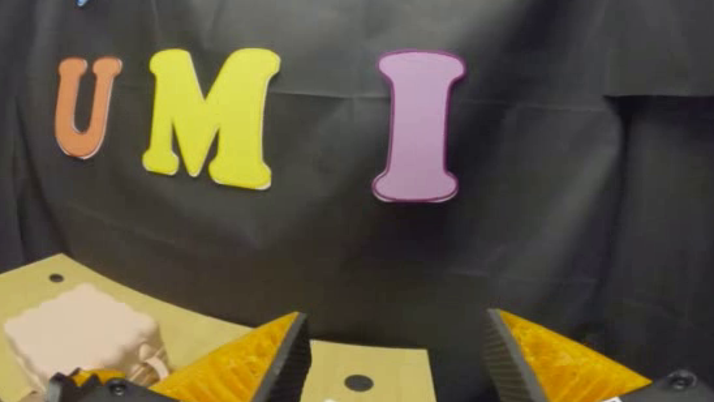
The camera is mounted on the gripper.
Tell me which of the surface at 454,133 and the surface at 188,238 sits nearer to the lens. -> The surface at 454,133
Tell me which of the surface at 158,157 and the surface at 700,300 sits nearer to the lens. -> The surface at 700,300
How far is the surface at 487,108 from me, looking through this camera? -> Roughly 72.3 cm
